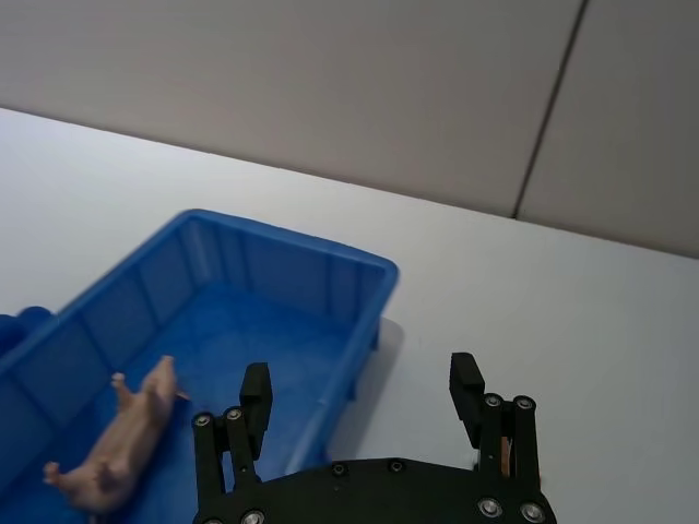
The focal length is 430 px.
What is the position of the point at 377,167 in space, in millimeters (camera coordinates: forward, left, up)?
(491, -34, 109)

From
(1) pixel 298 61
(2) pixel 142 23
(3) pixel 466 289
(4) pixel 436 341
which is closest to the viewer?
(4) pixel 436 341

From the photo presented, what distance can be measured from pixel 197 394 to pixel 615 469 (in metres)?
0.273

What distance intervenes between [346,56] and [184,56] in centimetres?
19.8

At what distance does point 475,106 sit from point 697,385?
29.3 centimetres

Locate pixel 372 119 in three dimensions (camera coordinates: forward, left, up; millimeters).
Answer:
(459, -27, 153)

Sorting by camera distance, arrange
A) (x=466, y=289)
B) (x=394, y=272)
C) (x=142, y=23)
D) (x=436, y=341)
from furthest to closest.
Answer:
(x=142, y=23) → (x=466, y=289) → (x=436, y=341) → (x=394, y=272)

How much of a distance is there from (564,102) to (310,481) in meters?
0.398

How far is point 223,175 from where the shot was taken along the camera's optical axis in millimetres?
510

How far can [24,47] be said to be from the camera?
0.561m

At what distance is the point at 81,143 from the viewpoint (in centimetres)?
55.3

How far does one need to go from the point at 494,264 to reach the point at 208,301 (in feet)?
0.853

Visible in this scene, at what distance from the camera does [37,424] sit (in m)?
0.251

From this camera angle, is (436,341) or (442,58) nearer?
(436,341)

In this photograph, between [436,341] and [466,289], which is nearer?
[436,341]

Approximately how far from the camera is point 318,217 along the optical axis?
1.488ft

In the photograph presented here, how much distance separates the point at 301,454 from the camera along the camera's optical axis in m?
0.200

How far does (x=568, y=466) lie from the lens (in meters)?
0.265

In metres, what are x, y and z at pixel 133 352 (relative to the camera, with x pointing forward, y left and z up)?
(0.310, 0.155, -0.065)

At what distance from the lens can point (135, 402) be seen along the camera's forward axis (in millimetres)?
253

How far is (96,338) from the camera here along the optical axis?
27.5 centimetres

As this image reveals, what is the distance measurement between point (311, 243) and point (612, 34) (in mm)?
295

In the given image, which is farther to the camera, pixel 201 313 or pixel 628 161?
pixel 628 161
